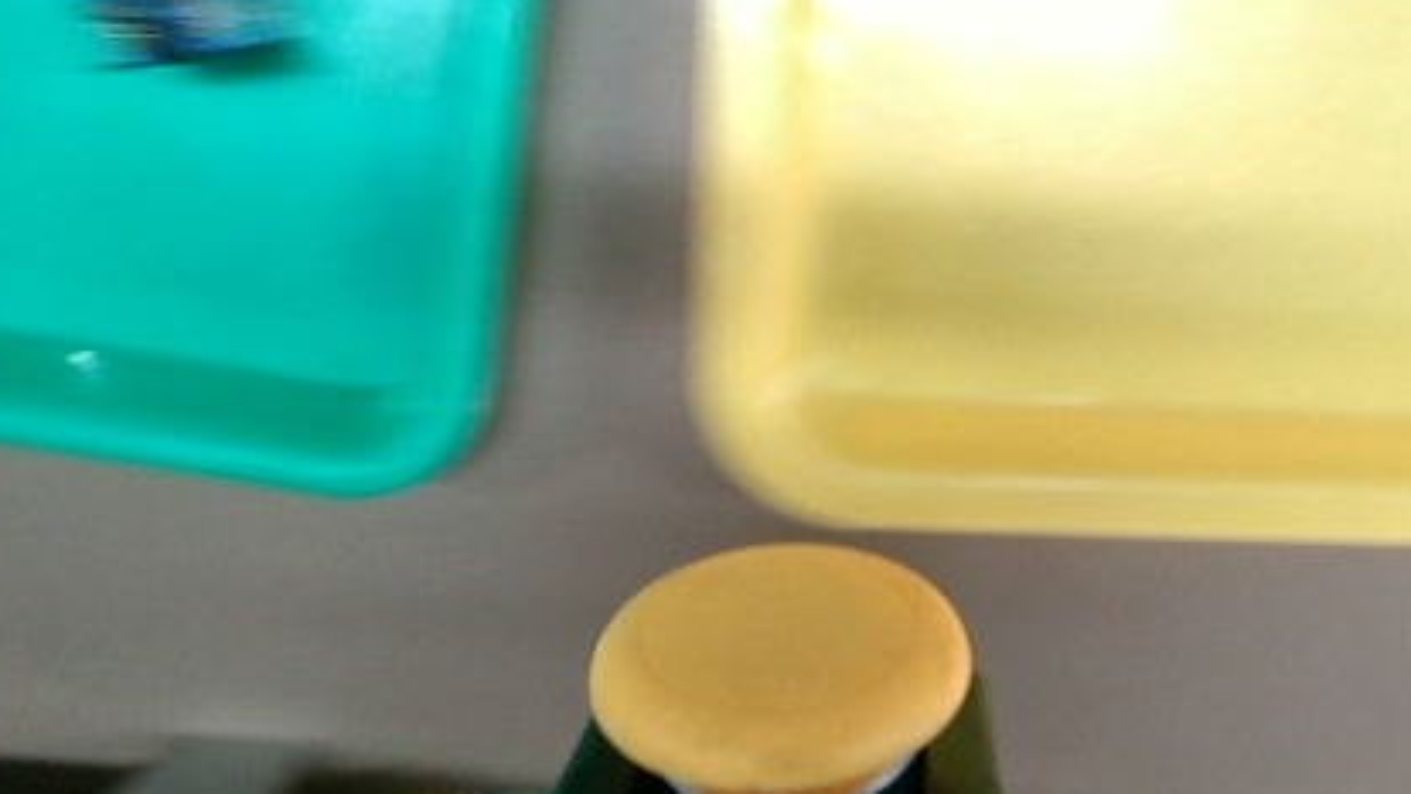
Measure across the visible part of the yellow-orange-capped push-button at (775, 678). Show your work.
True span ≈ 4.0 cm
Edges: (591, 678), (969, 678)
Apparent span = 969 − 591 = 378 px
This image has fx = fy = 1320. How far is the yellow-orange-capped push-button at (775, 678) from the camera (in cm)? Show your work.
Distance = focal length × true span / apparent span = 1320 × 4.0 / 378 = 14.0 cm
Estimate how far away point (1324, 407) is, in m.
0.335
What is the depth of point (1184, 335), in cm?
33.1
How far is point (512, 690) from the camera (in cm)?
33.5
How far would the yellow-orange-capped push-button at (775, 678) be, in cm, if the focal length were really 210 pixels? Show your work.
Distance = focal length × true span / apparent span = 210 × 4.0 / 378 = 2.2 cm
